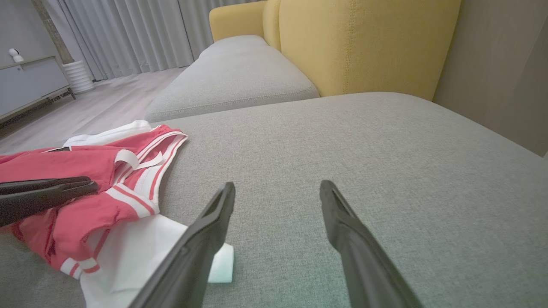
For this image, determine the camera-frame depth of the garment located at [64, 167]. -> Roughly 9.3 inches
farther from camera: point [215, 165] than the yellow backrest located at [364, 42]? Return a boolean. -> False
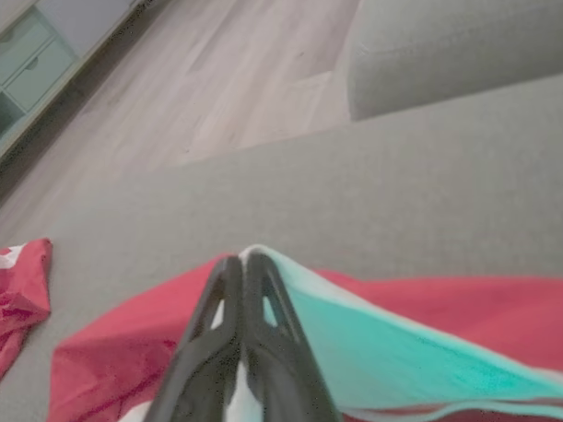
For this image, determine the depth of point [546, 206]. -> Roughly 9.2 inches
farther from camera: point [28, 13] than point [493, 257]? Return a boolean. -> True
